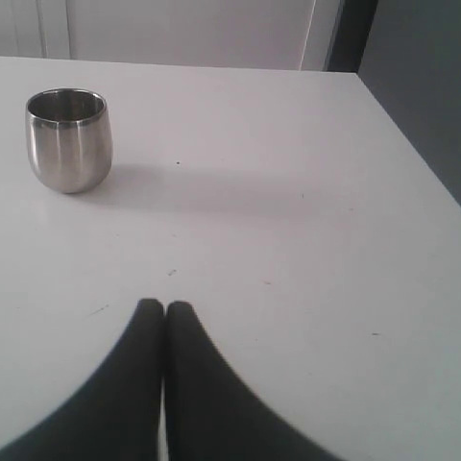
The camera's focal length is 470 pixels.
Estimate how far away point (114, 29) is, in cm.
108.9
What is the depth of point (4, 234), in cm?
38.8
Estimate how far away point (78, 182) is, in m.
0.418
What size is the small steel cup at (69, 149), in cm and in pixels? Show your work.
Physical span ≈ 9.8 cm
Edges: (66, 88), (72, 192)
Span in the image = √((72 - 66)² + (192 - 88)²) = 104 px
